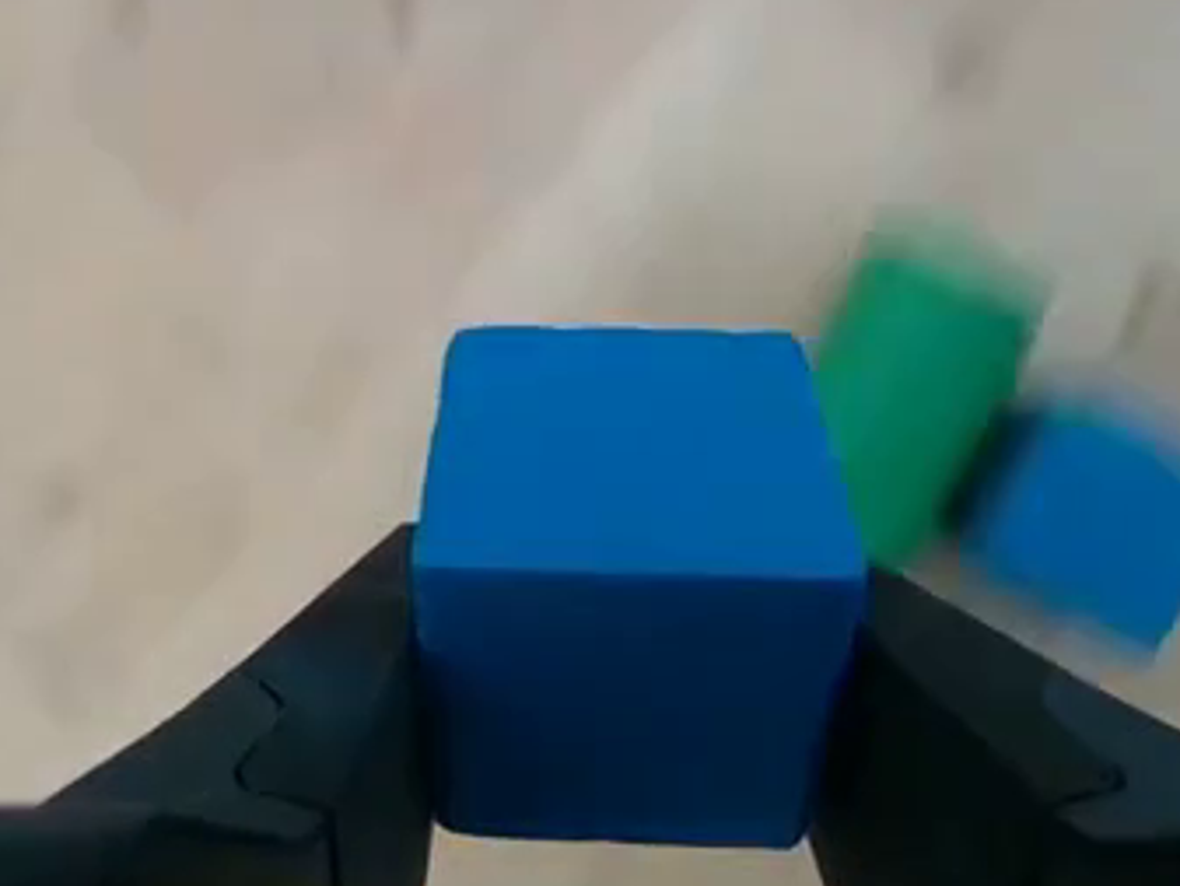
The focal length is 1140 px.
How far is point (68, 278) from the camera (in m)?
0.219
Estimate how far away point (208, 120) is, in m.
0.213
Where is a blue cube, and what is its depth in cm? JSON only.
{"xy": [635, 537], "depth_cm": 7.8}
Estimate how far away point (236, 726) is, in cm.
6.7
